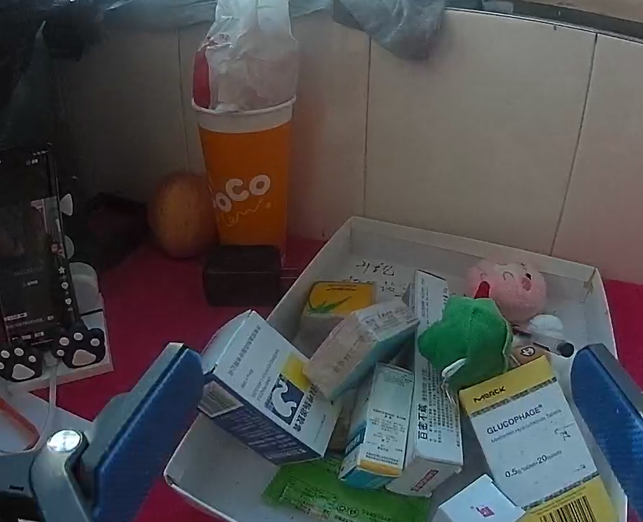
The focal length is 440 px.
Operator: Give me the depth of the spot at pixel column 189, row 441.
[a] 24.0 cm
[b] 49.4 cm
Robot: [a] 24.0 cm
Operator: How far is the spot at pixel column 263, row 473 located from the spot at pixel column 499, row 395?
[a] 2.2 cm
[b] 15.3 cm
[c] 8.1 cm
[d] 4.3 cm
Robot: [b] 15.3 cm
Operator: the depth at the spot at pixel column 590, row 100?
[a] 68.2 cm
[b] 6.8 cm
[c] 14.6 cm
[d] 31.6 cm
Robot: [d] 31.6 cm
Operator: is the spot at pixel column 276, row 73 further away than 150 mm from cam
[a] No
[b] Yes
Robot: [b] Yes
